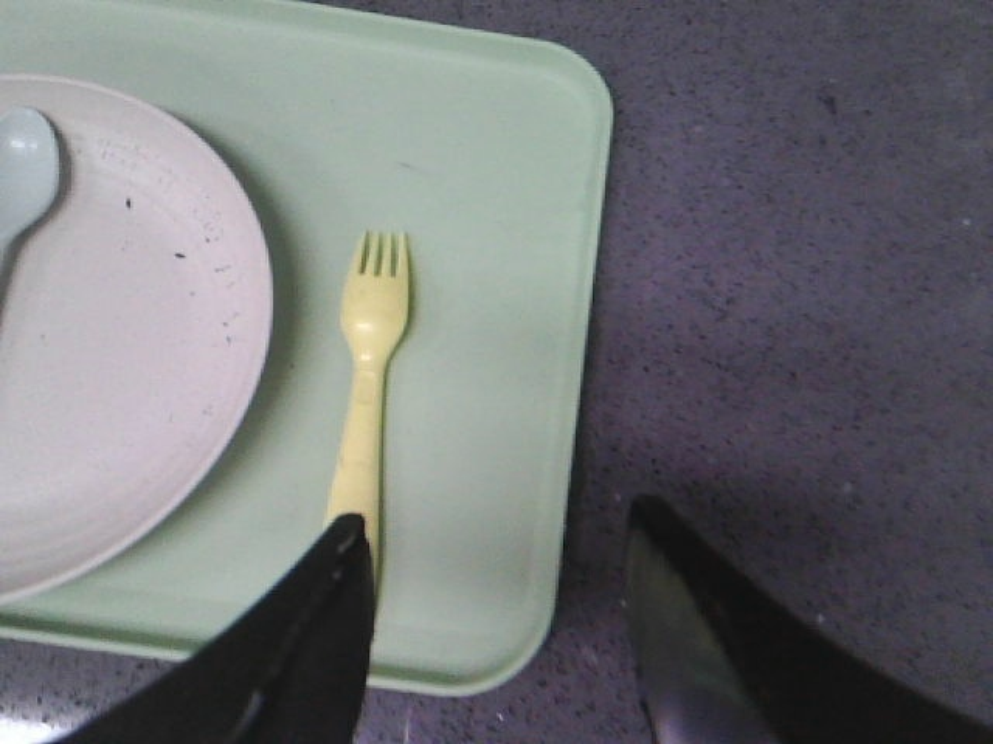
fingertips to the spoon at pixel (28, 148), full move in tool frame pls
left 0.181 m; up 0.041 m; forward 0.203 m
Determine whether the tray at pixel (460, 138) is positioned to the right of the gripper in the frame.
nope
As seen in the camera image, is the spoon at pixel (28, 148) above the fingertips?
yep
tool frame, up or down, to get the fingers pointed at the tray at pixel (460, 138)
up
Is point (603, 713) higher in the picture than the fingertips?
nope
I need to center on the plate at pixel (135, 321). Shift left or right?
left
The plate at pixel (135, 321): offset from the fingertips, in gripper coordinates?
left 0.140 m; down 0.020 m; forward 0.179 m
